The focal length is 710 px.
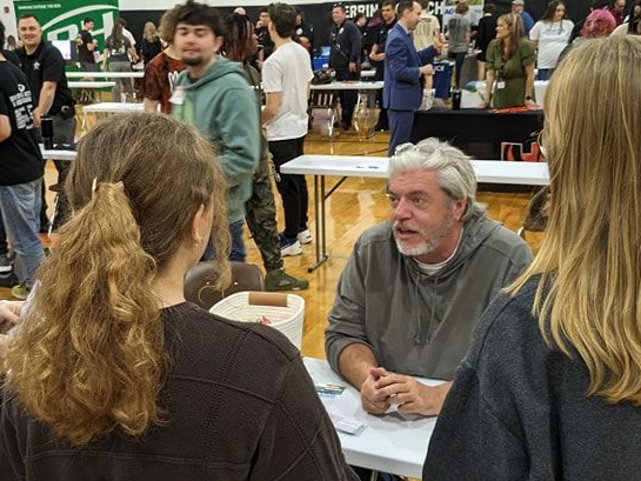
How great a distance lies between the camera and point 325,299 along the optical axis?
14.3 feet

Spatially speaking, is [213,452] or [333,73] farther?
[333,73]

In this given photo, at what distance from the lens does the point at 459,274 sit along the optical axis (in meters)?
2.03

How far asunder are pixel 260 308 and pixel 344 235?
3.55 m

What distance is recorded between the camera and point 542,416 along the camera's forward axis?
2.95 ft

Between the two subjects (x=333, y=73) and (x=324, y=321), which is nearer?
(x=324, y=321)

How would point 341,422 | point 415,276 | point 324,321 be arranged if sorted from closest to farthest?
point 341,422 → point 415,276 → point 324,321

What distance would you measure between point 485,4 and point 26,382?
37.2ft

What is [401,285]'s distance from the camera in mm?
2066

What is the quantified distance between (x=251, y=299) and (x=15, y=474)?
1114 mm

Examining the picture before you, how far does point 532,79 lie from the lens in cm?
793

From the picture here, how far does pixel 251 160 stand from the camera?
130 inches

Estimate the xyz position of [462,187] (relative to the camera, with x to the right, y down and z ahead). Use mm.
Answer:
(397, -150, 2015)

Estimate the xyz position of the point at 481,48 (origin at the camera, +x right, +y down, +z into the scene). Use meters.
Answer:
(2.31, -2.76, 10.28)

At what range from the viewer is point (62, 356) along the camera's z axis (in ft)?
2.65

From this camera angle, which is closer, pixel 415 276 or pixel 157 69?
pixel 415 276

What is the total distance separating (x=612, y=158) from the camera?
34.9 inches

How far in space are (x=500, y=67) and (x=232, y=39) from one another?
420cm

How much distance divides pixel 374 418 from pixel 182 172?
104cm

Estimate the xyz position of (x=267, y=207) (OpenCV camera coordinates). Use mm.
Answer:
(-318, -197, 4184)

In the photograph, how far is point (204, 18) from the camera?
10.6 feet

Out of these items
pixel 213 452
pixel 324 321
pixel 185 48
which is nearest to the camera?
pixel 213 452

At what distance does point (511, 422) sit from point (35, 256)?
143 inches
